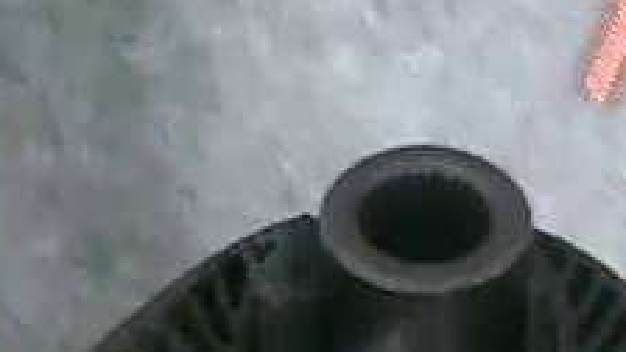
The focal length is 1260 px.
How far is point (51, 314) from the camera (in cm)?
26.7
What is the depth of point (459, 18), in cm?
24.4
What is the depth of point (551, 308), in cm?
11.7
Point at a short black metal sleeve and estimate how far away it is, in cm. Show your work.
Position in the image: (426, 230)
Edge pixels: (333, 345), (521, 345)
Apparent size = 521 - 333 = 188 px
Physical size: about 1.8 cm
Depth = focal length * physical size / apparent size = 1260 * 1.8 / 188 = 12.1 cm
